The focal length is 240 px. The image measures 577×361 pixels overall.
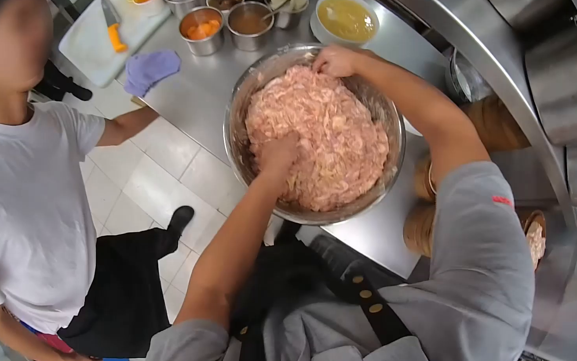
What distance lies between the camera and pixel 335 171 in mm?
495

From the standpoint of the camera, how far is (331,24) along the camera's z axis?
1.795ft

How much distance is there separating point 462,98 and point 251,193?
2.281 feet

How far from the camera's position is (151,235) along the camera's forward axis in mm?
846

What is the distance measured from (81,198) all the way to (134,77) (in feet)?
1.108

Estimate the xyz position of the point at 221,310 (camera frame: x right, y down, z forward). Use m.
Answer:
(-0.082, 0.163, 0.264)

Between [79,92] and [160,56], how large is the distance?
4.730ft

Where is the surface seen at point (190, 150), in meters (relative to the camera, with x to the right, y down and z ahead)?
(-0.600, -0.178, 1.391)

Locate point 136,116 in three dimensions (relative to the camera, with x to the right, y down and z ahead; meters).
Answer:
(-0.468, -0.188, 0.619)

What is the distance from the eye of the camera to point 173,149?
1364mm

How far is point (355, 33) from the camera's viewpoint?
0.564 m

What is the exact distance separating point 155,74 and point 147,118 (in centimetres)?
17.7

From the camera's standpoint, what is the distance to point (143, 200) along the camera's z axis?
4.246 feet

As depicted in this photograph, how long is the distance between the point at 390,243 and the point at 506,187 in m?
0.500

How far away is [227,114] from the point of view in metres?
0.456

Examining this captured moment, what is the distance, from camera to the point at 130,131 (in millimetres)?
631

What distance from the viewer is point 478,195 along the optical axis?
19.0 cm

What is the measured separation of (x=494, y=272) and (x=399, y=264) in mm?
554
